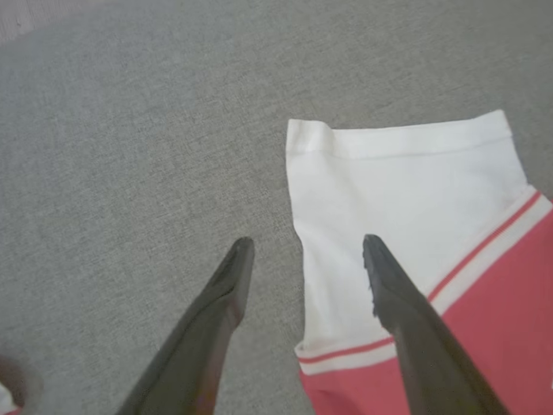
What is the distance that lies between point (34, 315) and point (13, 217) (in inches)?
2.20

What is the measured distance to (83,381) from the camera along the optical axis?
147mm

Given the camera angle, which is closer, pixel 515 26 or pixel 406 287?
pixel 406 287

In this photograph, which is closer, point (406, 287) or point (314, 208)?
point (406, 287)

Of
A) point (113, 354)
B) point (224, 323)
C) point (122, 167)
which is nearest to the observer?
point (224, 323)

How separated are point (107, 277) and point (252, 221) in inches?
3.22

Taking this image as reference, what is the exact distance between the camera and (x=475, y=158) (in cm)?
15.8

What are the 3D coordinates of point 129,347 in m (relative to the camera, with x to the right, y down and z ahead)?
(-0.076, 0.073, 0.149)

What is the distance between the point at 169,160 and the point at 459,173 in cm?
16.9

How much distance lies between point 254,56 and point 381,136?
93 mm

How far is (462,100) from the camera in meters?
0.167

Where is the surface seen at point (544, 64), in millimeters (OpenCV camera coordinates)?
(184, -100, 172)

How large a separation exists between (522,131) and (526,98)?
0.96 inches

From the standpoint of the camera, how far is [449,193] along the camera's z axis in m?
0.153

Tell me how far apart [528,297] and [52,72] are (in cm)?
32.2

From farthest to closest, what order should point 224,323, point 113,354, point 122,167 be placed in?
point 122,167 → point 113,354 → point 224,323

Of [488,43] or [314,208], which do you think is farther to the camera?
[488,43]

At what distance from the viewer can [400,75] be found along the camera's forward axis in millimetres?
173

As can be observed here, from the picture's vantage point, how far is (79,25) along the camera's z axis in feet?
0.662

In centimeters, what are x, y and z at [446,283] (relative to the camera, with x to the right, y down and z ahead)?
(9.4, 4.2, 14.4)

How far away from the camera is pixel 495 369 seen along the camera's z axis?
0.454 feet

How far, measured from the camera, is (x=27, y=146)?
0.576ft

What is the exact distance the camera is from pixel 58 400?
145mm
